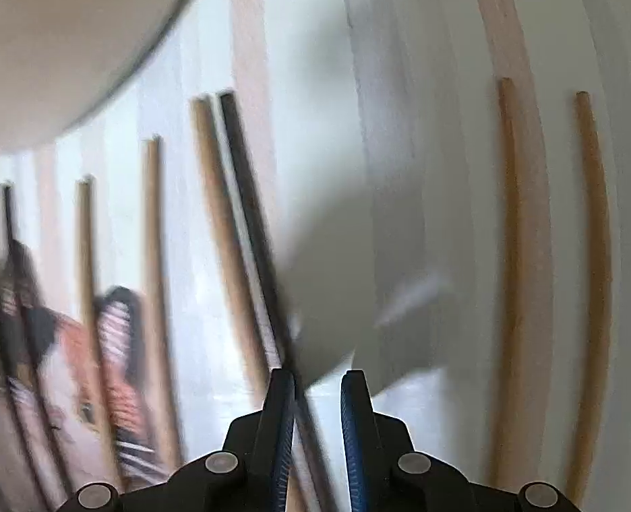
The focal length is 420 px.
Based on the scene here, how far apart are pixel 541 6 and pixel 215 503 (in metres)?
0.153

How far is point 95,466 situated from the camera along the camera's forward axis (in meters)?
0.141

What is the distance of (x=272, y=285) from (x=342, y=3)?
8.7 centimetres

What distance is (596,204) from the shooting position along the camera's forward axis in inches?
3.89

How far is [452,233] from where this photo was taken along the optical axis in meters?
0.108

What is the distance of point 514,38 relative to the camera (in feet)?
0.321

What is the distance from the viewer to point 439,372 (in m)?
0.113

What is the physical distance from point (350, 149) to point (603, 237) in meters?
0.078

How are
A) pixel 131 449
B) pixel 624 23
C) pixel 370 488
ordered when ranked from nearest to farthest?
pixel 370 488 → pixel 624 23 → pixel 131 449

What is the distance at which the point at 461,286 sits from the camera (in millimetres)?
109

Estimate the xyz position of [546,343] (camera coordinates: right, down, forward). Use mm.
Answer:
(68, 25, 106)

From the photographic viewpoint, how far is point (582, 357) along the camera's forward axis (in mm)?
104

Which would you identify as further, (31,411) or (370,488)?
(31,411)

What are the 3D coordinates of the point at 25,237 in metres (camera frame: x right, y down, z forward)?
(-0.113, -0.009, 0.133)

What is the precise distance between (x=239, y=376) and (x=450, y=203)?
0.082 m

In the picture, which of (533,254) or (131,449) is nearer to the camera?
(533,254)

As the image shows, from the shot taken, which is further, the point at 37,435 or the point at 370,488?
the point at 37,435

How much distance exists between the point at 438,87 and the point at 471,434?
104 millimetres

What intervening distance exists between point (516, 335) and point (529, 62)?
0.259ft

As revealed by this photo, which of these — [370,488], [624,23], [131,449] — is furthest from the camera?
[131,449]

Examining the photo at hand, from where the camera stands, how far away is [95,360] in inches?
5.24

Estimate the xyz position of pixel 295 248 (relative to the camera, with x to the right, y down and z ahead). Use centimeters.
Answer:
(-0.6, -0.2, 11.6)

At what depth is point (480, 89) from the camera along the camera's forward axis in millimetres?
102
